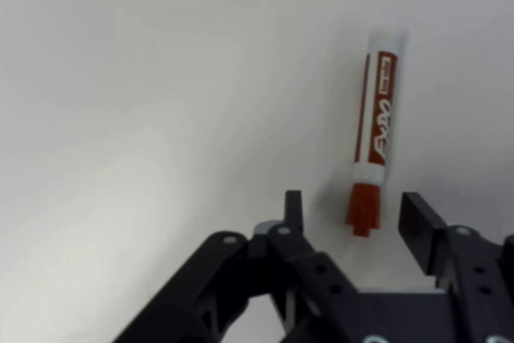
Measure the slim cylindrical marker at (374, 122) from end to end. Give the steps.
Physical size ~ 12.5 cm
Edge pixels: (361, 235), (386, 29)
Apparent size = sqrt((386 - 361)**2 + (235 - 29)**2) = 208 px
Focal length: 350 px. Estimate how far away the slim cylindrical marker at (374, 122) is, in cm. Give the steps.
Distance from the camera = focal length * physical size / apparent size = 350 * 12.5 / 208 = 21.0 cm
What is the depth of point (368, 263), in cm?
19.6
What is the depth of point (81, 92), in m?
0.20
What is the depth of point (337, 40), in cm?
21.4
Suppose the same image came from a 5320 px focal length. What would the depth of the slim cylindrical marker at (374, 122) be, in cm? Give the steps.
Distance from the camera = focal length * physical size / apparent size = 5320 * 12.5 / 208 = 319.7 cm
